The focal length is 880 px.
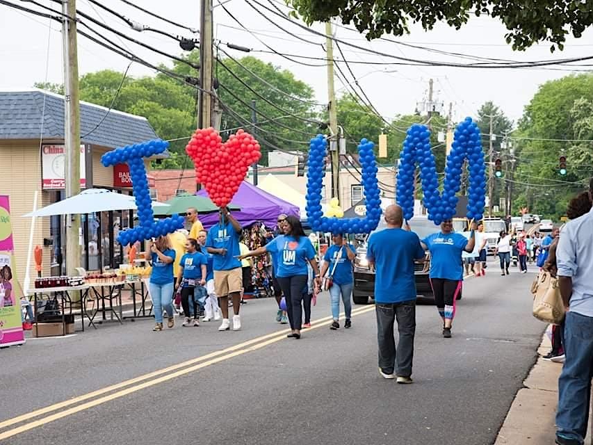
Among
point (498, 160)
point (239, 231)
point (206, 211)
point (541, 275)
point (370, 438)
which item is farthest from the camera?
point (498, 160)

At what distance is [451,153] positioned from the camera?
40.8ft

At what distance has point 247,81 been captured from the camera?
2914 inches

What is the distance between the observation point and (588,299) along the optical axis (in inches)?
235

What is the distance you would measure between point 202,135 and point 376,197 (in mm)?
3185

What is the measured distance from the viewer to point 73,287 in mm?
15453

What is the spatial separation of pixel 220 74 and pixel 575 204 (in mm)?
68135

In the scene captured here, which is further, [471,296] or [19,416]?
[471,296]

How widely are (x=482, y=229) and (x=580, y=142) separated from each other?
37290 millimetres

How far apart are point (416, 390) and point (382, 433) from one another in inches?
76.3

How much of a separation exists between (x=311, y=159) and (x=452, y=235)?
8.32 ft

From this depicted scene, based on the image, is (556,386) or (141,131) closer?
(556,386)

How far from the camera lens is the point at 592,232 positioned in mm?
5977

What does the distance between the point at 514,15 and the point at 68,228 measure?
12.1m

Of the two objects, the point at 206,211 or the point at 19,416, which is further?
the point at 206,211

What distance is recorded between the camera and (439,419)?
741cm

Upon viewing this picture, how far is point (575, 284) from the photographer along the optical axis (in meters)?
6.06

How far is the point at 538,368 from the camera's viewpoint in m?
10.4

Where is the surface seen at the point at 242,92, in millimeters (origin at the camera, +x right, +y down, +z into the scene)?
(-4520, -11010, 74204)

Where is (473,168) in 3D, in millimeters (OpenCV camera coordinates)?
(2498, -762, 12377)

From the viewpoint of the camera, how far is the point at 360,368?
10.1 m

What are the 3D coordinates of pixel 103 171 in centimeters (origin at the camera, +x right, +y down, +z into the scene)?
(-600, -159, 2733)

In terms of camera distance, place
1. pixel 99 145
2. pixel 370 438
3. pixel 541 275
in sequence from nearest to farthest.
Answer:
pixel 370 438 → pixel 541 275 → pixel 99 145
